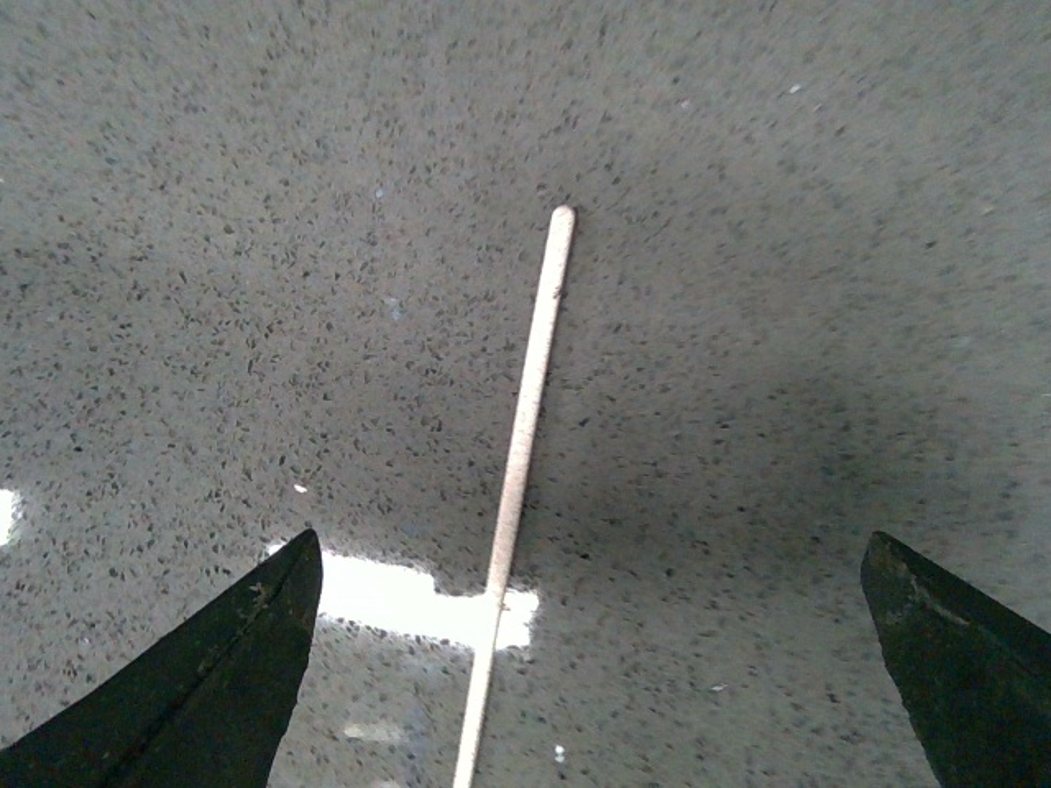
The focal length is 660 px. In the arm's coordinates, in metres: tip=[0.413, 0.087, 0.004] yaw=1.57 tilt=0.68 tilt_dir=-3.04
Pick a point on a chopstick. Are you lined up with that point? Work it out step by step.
Chopstick: at (523, 462)
Going straight down, the gripper lands at: (574, 525)
Offset right in the picture ≈ -0.016 m
Offset up in the picture ≈ 0.019 m
Picture right, in the arm's axes = (cos(yaw), sin(yaw)) = (cos(1.57), sin(1.57)) = (0.001, 1.000)
Picture up, in the arm's axes = (-sin(yaw), cos(yaw)) = (-1.000, 0.001)
Move = offset right × picture right + offset up × picture up = -0.016 × (0.001, 1.000) + 0.019 × (-1.000, 0.001) = (-0.019, -0.016) m
Goal = tip + move = (0.413, 0.087) + (-0.019, -0.016) = (0.394, 0.071) m
Length of the move = √((-0.019)² + (-0.016)²) = 0.025 m
Lined up (within 0.02 m)? 0.025 ≥ 0.02, so no
